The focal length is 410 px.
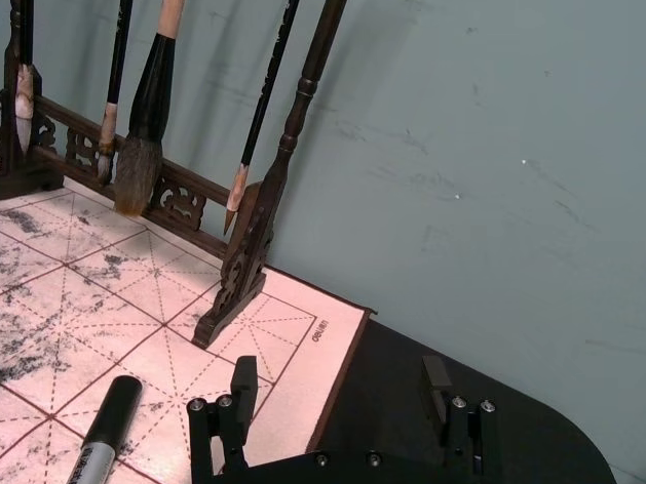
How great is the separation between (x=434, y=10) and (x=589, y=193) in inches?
8.06

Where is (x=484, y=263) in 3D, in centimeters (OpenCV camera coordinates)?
(15.7, 2.1, 39.4)

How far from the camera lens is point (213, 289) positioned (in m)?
0.381

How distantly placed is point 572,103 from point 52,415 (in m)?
0.434

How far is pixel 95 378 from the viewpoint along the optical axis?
10.28 inches

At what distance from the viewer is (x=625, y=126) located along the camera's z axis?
12.86 inches

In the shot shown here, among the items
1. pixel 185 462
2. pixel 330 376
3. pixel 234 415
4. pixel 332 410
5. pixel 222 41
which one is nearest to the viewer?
pixel 234 415

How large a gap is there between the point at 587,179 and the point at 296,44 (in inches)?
11.26

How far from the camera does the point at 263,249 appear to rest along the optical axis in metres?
0.343

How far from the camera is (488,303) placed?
0.407 meters

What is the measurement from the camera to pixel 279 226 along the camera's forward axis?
44.1cm

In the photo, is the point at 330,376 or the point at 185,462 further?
the point at 330,376

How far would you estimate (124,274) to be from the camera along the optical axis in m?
0.353

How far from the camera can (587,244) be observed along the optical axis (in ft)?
1.193

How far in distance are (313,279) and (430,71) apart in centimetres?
24.0

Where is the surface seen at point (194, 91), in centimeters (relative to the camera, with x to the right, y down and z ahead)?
(-13.3, -15.6, 41.5)

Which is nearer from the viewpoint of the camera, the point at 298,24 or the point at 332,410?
the point at 332,410

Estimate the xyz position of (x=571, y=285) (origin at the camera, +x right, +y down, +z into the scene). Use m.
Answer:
(0.234, 0.041, 0.380)

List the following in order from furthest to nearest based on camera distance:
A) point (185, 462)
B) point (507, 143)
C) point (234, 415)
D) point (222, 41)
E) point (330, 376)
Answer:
point (222, 41), point (507, 143), point (330, 376), point (185, 462), point (234, 415)

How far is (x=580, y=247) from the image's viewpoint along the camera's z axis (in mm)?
366

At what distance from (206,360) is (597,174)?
0.356 m

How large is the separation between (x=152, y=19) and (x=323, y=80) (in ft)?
0.620
